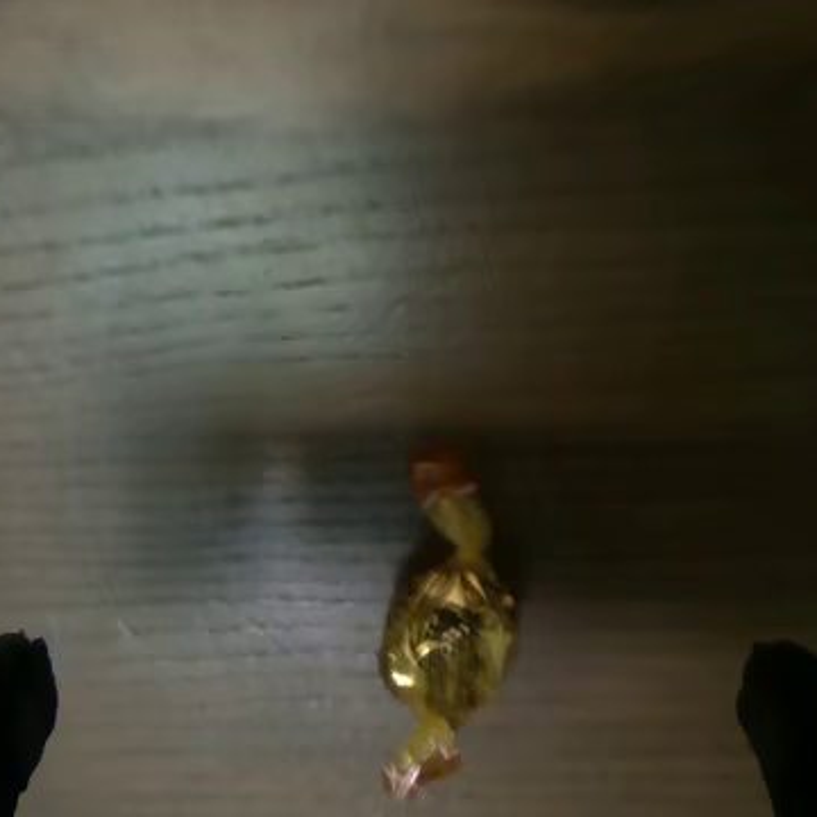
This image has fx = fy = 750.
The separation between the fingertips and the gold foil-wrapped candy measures 0.015 meters.
